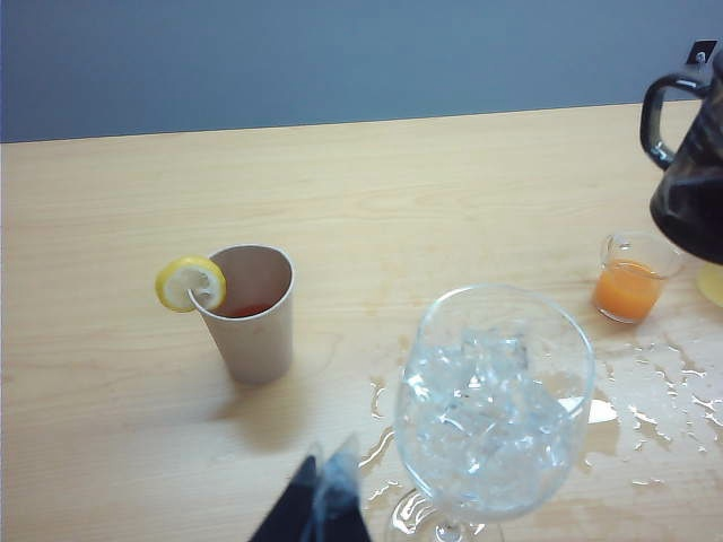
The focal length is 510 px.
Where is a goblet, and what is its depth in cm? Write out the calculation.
Position in the image: (494, 412)
Edge pixels: (399, 387), (587, 425)
Apparent size = √((587 - 399)² + (425 - 387)²) = 192 px
Actual size ≈ 14.2 cm
Depth = focal length × actual size / apparent size = 510 × 14.2 / 192 = 37.7 cm
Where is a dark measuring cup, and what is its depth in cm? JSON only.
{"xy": [689, 148], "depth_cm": 18.3}
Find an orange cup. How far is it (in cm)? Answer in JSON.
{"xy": [632, 277], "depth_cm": 44.0}
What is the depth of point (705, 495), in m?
0.35
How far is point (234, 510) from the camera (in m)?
0.34
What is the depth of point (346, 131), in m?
0.69
